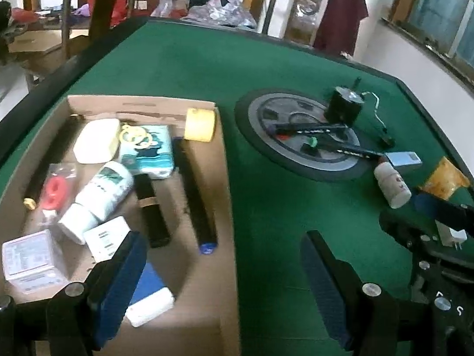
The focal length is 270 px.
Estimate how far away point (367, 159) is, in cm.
36.7
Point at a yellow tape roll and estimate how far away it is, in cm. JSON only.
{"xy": [198, 120], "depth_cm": 30.0}
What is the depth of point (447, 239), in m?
0.265
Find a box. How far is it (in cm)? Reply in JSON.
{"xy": [189, 348], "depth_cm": 16.4}
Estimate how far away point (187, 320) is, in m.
0.180
